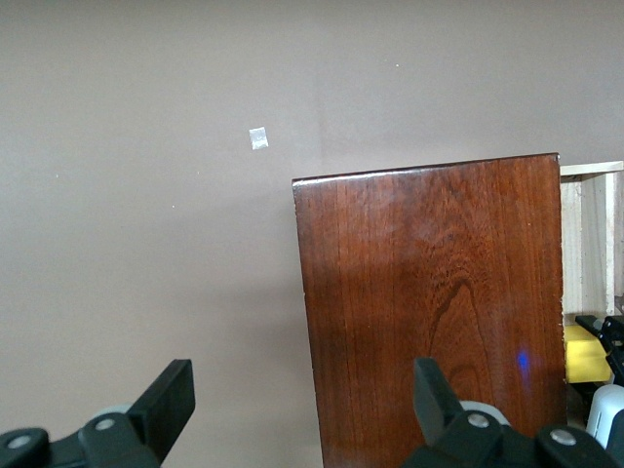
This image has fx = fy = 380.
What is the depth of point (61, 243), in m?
0.591
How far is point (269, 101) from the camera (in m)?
0.561
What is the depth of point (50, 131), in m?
0.572
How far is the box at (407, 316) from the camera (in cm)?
37.8
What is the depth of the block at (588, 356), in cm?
42.7
